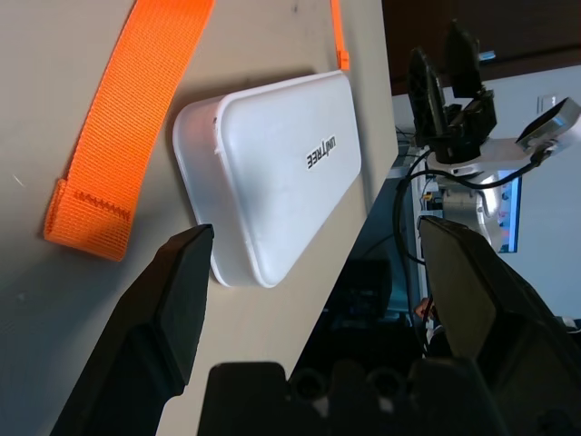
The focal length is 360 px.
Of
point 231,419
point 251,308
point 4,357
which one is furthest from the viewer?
point 251,308

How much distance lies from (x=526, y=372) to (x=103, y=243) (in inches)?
4.76

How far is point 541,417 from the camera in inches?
2.57

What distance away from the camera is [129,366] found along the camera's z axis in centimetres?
7.2

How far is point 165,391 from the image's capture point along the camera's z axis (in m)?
0.09

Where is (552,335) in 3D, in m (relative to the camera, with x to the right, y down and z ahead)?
(0.050, 0.022, 0.069)

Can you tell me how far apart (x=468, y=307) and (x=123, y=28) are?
0.14 metres

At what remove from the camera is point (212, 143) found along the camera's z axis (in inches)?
5.59

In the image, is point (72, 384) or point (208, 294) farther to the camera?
point (208, 294)

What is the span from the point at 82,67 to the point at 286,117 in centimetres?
10.0

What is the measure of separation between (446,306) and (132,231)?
0.352ft

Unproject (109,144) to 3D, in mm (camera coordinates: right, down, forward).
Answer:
(-61, -25, 120)

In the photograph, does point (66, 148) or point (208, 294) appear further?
point (208, 294)

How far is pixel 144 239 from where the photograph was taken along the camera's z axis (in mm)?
134

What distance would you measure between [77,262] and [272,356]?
0.14m

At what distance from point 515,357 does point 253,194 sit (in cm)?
11.3

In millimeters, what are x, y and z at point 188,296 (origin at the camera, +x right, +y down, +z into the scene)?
(-28, 21, 97)

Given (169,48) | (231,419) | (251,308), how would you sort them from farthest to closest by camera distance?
(251,308) → (169,48) → (231,419)

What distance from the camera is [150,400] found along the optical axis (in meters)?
0.08

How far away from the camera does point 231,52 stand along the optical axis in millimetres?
185

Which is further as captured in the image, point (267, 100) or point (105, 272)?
point (267, 100)

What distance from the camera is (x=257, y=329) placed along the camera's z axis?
0.20 m

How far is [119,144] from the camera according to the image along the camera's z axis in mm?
123
